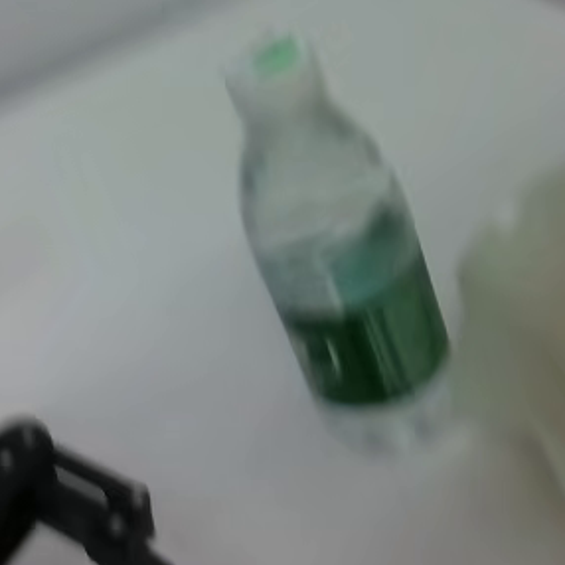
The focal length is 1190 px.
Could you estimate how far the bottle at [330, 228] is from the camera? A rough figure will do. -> about 41 centimeters
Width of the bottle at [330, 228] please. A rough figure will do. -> about 6 centimeters
